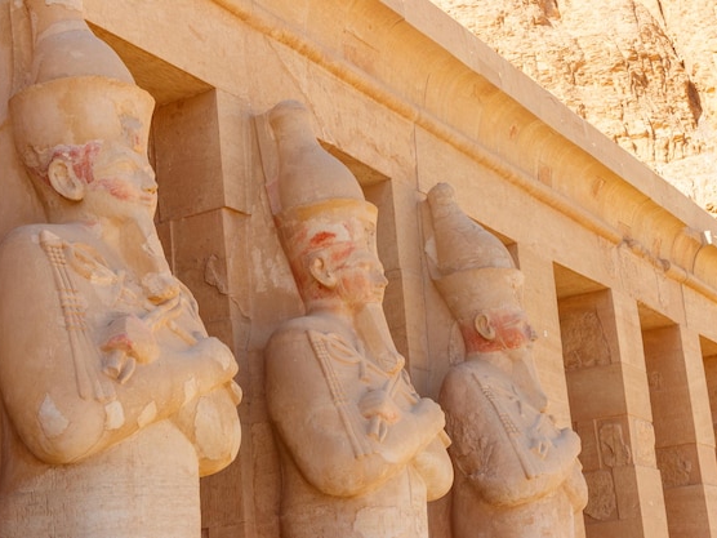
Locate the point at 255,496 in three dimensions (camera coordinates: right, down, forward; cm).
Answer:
(-40, 89, 514)

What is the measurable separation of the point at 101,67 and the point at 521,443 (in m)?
2.72

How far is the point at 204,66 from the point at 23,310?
6.54 ft

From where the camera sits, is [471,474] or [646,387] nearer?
[471,474]

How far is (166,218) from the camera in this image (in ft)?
18.2

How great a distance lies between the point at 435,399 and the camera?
253 inches

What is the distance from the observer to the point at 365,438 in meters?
4.78

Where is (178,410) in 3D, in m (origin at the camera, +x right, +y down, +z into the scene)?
(-0.55, 0.43, 4.00)

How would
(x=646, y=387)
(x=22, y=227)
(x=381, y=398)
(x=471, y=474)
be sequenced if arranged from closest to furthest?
1. (x=22, y=227)
2. (x=381, y=398)
3. (x=471, y=474)
4. (x=646, y=387)

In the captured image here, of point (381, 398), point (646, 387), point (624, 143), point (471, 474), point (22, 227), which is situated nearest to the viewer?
point (22, 227)

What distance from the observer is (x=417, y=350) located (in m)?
6.46

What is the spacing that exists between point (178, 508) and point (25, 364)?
0.62 meters

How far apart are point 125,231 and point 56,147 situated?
1.14 feet

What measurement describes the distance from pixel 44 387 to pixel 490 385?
9.44 feet

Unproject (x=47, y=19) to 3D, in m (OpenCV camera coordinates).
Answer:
(-1.06, -0.85, 4.48)

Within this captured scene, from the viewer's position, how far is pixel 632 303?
931cm

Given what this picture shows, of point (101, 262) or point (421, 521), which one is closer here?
point (101, 262)

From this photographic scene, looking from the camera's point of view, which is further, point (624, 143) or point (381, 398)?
point (624, 143)

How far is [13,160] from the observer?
4347mm

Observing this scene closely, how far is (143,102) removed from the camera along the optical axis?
438 centimetres

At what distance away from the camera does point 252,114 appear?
573 cm

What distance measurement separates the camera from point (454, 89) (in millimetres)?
7391

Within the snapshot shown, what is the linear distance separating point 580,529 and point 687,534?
117 inches
